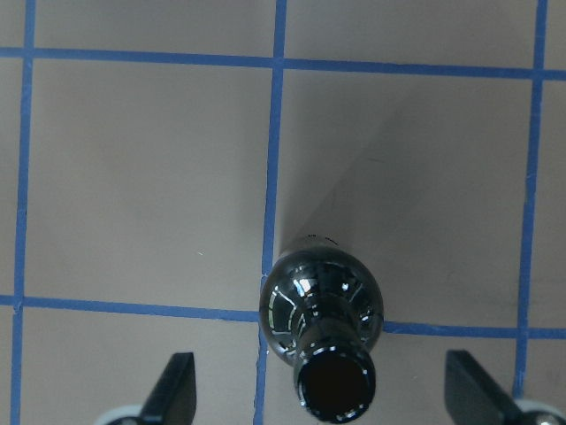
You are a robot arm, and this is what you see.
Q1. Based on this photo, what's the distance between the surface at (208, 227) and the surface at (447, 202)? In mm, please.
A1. 225 mm.

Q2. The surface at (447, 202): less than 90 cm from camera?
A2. Yes.

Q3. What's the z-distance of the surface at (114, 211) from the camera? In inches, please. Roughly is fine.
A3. 15 in.

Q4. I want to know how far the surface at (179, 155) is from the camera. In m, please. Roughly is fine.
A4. 0.39 m.

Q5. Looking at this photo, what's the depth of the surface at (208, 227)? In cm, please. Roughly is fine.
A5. 39 cm.

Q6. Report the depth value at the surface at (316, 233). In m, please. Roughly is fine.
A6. 0.39 m.

